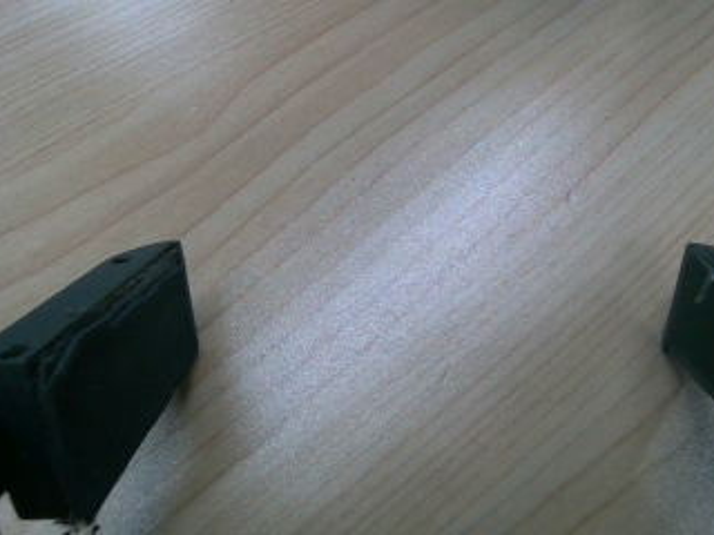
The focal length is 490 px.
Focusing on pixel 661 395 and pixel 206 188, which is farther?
pixel 206 188

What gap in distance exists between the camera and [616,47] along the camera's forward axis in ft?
0.409

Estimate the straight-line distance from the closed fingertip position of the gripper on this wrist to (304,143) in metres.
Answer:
0.046

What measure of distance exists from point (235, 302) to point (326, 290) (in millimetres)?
19

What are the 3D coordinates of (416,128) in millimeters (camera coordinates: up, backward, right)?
(34, -118, 15)

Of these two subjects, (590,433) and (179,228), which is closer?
(590,433)

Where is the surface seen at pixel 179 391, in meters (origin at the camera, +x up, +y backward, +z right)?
(-0.024, -0.098, -0.034)

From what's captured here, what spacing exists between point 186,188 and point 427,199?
55 mm

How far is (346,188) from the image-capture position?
112mm

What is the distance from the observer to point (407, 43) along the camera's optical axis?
129 millimetres

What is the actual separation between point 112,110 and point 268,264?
5.9 centimetres

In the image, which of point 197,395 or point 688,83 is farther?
point 688,83

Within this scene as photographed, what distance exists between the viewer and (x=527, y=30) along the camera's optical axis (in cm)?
12.9

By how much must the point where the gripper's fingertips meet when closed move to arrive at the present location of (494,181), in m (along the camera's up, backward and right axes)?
(0.022, -0.001, 0.012)

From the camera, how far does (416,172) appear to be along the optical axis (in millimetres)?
113

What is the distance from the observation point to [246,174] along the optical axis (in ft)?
0.378

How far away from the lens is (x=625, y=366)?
9.3 centimetres

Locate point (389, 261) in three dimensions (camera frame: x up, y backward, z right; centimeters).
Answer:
(0.1, -10.5, 0.7)

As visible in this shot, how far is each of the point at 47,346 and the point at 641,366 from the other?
0.099 meters

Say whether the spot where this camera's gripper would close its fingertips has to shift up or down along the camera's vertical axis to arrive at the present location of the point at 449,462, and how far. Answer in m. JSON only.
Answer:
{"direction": "down", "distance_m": 0.034}

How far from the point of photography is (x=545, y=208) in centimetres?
10.7

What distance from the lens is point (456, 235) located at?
0.106 metres

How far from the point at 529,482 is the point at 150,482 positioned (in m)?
0.069

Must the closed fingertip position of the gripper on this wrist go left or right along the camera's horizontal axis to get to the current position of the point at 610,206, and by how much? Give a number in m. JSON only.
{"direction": "right", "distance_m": 0.038}
